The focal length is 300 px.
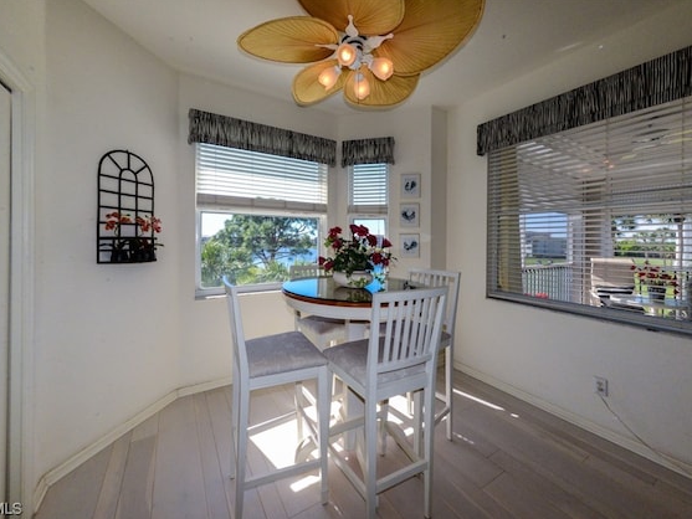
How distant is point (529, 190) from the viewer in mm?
2531

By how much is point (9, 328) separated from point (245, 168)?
192 centimetres

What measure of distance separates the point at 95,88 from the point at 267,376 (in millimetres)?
1977

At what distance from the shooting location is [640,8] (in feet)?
5.94

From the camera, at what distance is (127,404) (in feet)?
6.49

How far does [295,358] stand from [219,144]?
1.91 metres

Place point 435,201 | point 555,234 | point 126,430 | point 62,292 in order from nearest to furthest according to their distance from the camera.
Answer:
point 62,292, point 126,430, point 555,234, point 435,201

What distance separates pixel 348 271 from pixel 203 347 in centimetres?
151

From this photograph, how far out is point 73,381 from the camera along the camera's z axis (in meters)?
1.65

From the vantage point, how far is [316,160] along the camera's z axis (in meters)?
3.00

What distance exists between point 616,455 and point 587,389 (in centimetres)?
38

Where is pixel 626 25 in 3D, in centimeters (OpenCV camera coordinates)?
(172, -145, 194)

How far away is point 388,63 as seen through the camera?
1.40 metres

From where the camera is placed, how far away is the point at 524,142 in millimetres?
2517

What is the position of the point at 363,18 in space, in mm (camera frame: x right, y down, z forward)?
(67, -1003, 1260)

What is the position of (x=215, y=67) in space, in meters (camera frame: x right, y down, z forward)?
(-1.03, -1.51, 2.33)

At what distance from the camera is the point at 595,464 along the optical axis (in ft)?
5.93

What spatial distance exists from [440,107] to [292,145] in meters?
1.52

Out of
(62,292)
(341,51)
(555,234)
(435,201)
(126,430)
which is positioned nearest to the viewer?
(341,51)

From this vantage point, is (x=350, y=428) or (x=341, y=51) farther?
(x=350, y=428)

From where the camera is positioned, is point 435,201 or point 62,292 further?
point 435,201

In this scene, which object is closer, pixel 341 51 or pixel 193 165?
pixel 341 51

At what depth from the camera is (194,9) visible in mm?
1735
